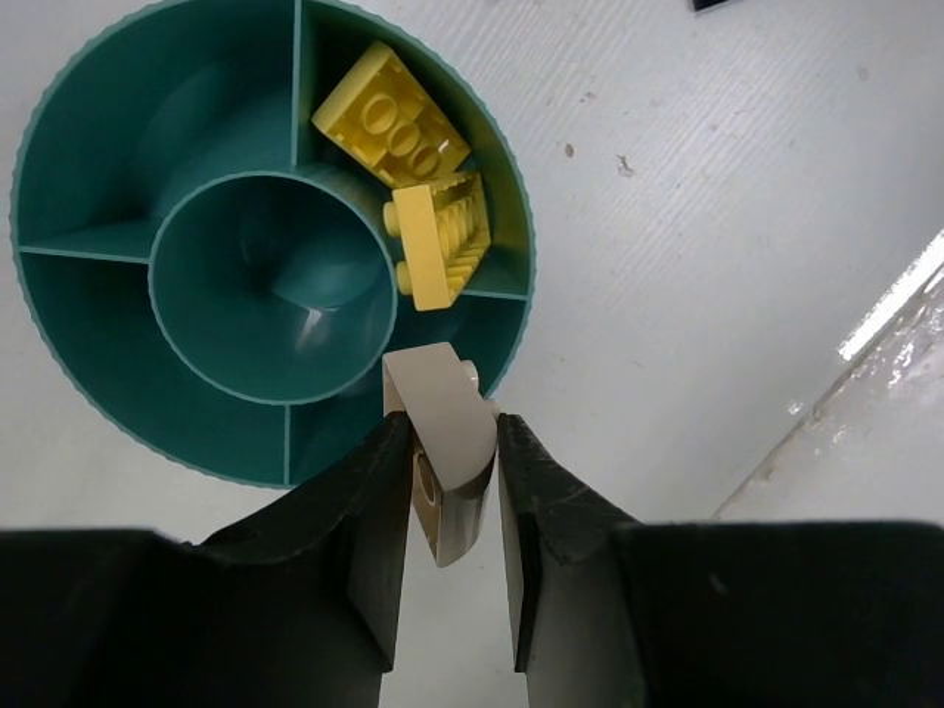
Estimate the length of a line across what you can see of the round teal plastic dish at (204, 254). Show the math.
Physical span ≈ 14.5 cm
Edges: (41, 333), (490, 117)
Span in the image = √((490 - 41)² + (333 - 117)²) = 498 px
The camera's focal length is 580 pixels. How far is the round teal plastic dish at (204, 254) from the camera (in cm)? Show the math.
Depth = focal length × physical span / span in the image = 580 × 14.5 / 498 = 16.9 cm
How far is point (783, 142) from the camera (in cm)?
27.3
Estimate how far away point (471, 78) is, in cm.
24.4
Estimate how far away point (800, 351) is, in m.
0.32
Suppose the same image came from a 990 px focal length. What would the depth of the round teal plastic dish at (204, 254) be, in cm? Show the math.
Depth = focal length × physical span / span in the image = 990 × 14.5 / 498 = 28.8 cm
